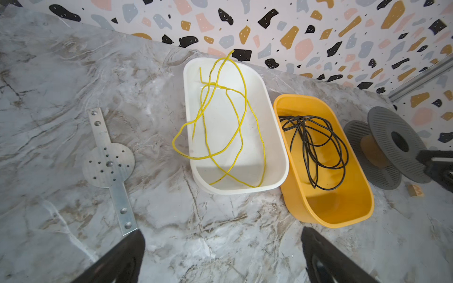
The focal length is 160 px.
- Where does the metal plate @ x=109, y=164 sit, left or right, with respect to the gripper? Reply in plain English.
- To line up with the metal plate @ x=109, y=164, the gripper must shift left.
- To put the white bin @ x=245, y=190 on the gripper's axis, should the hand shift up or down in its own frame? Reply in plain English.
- In gripper coordinates, pointing straight at the white bin @ x=245, y=190 requires the gripper to move down.
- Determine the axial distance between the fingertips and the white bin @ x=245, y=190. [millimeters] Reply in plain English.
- The gripper's remaining advance to be level with the white bin @ x=245, y=190 is 113 mm.
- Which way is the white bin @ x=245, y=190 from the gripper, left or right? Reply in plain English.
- Measured against the claw, the white bin @ x=245, y=190 lies right.
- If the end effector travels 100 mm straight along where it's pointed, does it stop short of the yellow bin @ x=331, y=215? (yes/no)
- Yes.
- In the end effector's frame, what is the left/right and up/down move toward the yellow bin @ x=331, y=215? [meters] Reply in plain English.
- The sideways and vertical offset from the gripper's axis to the yellow bin @ x=331, y=215 is 0.213 m to the right and 0.158 m down.
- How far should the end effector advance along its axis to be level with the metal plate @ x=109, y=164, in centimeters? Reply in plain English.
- Looking down the gripper's axis, the fingertips are behind the metal plate @ x=109, y=164 by 14.8 cm.
